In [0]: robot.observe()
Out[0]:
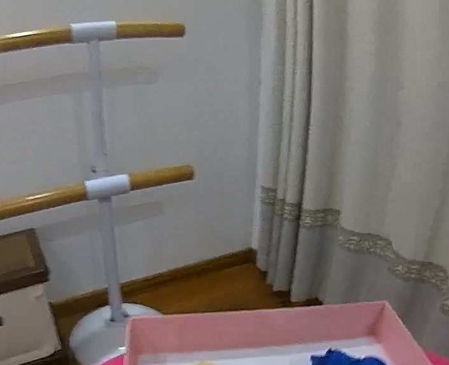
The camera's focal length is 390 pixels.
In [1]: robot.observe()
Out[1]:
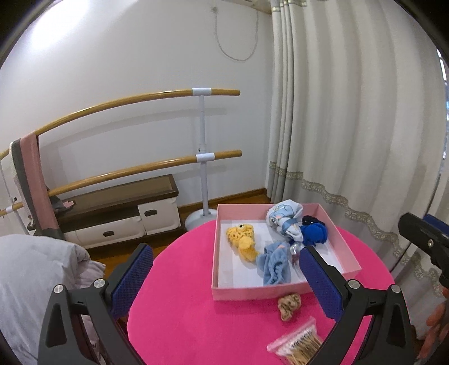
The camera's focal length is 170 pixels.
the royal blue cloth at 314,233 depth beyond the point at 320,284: 0.30m.
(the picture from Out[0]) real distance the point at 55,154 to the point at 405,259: 1.13m.
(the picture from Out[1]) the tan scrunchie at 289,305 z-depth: 0.25m.
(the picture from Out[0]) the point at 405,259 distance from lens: 1.14m.
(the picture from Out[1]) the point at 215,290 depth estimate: 0.27m.
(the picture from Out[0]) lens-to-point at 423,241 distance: 1.07m.
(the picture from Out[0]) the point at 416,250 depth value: 1.08m.
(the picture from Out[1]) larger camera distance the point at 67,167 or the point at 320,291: The point at 67,167.
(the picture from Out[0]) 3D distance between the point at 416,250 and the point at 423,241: 0.04m.
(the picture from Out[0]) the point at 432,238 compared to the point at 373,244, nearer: The point at 432,238.
